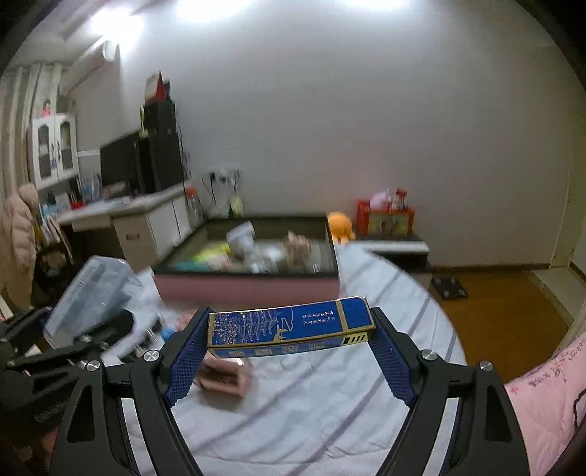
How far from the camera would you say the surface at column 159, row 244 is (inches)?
I'd say 42.3 inches.

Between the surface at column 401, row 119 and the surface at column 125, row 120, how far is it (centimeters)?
Close to 199.7 centimeters.

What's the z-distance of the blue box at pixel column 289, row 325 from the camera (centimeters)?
About 9.8 centimeters.

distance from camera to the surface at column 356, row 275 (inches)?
That's 14.1 inches.

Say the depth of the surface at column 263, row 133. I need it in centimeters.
122.4 centimeters or so.

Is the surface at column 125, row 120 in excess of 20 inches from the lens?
yes

